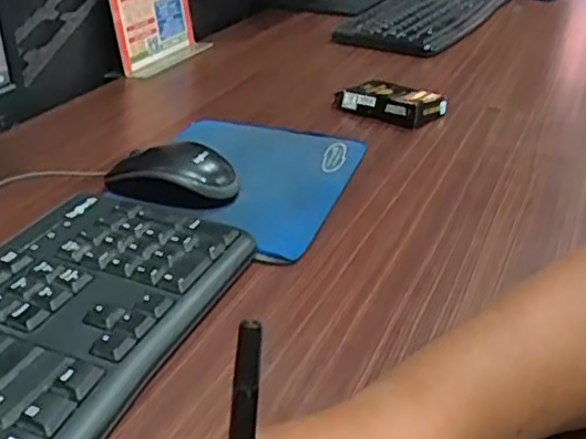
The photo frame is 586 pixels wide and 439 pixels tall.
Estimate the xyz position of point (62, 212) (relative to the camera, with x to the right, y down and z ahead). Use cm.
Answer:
(-16.2, -0.5, 49.8)

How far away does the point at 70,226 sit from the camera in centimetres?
48.5

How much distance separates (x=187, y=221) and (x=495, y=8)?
2.858ft

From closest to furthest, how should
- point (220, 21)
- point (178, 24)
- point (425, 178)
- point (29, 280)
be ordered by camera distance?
point (29, 280), point (425, 178), point (178, 24), point (220, 21)

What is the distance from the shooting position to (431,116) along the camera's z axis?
693 mm

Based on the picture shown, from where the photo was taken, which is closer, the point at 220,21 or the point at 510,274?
the point at 510,274

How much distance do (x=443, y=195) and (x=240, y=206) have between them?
0.160 meters

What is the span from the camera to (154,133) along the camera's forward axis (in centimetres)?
77.8

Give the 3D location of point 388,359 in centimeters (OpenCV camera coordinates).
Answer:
(5.4, 8.0, 39.9)

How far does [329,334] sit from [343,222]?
0.440ft

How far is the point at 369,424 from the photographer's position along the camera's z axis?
256 mm

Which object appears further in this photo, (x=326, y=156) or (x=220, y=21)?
(x=220, y=21)

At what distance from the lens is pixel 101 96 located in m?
0.768

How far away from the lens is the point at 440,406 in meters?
0.272

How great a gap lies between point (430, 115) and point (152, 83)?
338 millimetres

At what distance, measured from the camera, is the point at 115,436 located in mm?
351

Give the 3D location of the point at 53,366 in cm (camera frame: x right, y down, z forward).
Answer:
(-12.2, 7.5, 36.5)

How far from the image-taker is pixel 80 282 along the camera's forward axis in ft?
1.398

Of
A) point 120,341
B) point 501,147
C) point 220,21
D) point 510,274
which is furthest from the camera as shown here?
point 220,21

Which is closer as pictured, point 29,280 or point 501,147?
point 29,280

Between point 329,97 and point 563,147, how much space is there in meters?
0.241

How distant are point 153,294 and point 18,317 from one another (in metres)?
0.074

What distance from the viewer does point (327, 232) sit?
0.522 meters
